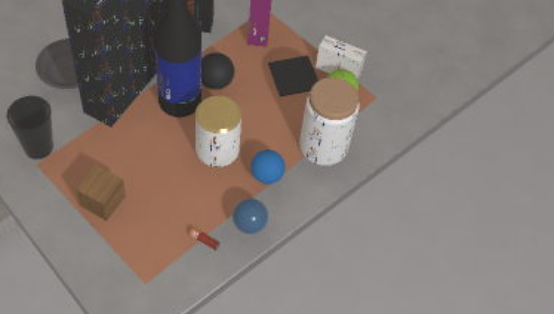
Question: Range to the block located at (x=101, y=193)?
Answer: Roughly 1.30m

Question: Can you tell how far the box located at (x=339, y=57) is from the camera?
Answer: Roughly 1.48m

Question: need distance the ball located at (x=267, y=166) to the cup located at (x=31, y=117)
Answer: Roughly 0.40m

